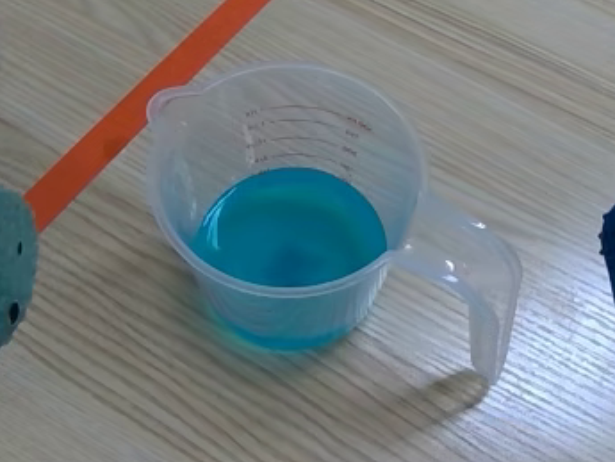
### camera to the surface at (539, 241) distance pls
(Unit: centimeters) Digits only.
32.5

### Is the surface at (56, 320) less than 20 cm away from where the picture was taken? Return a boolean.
False

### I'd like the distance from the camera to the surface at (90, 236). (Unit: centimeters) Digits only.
32.4

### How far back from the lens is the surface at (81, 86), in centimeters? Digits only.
36.4

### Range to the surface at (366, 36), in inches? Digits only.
15.1

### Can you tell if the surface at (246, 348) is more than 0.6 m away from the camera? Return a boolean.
False

